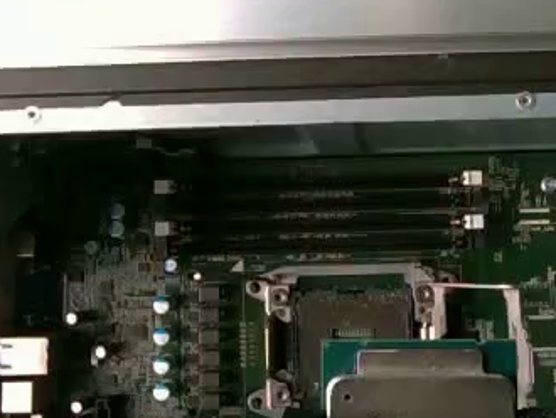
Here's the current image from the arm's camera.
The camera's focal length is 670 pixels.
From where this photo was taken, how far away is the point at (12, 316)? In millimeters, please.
340 millimeters.
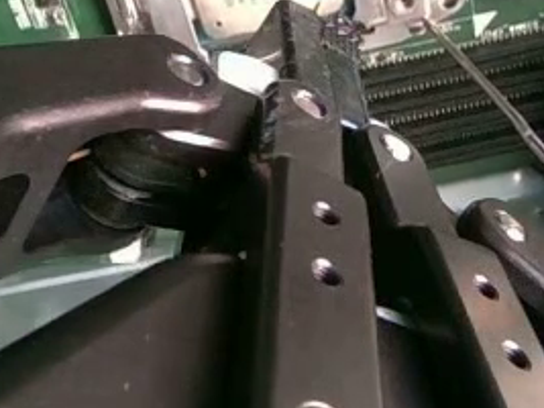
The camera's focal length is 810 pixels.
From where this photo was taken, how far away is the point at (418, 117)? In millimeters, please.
238 millimeters.
